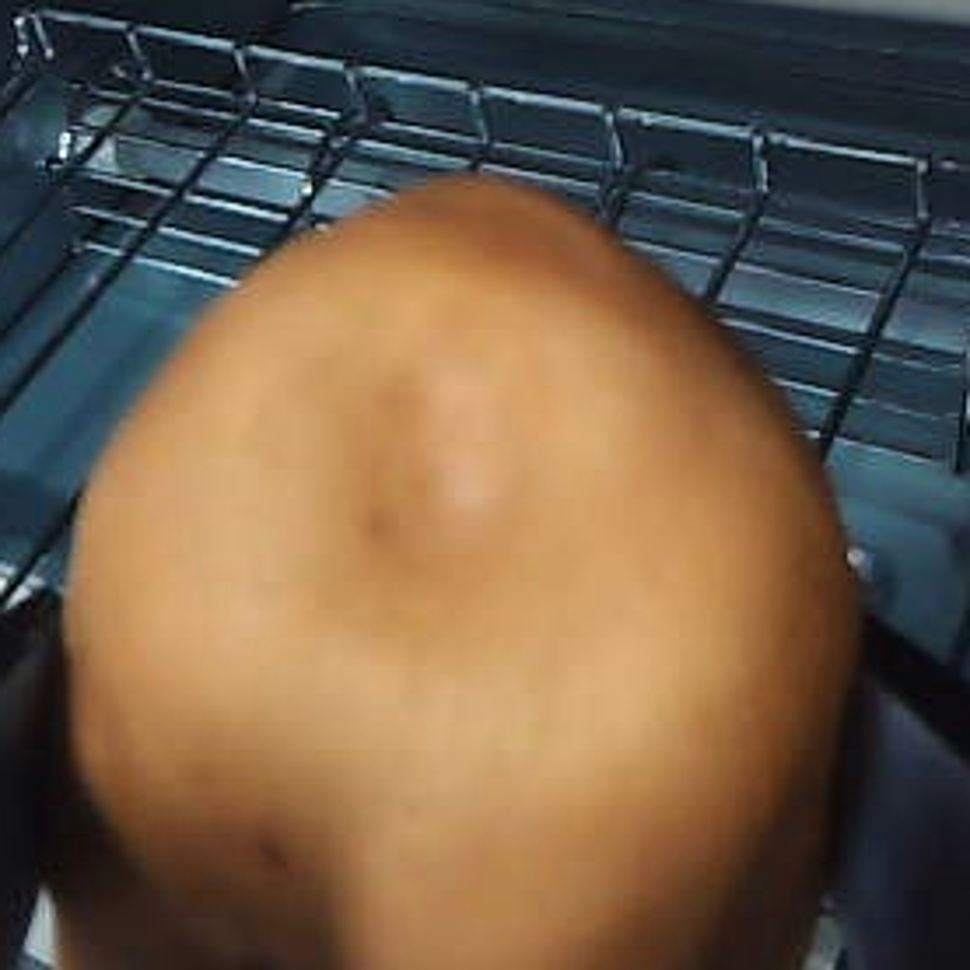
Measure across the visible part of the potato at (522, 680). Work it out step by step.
Real size ~ 5.4 cm
Opposite edges: (66, 657), (849, 698)
Size in pixels = sqrt((849 - 66)**2 + (698 - 657)**2) = 784 px
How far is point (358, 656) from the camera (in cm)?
9.5
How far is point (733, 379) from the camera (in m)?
0.110
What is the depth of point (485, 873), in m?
0.092
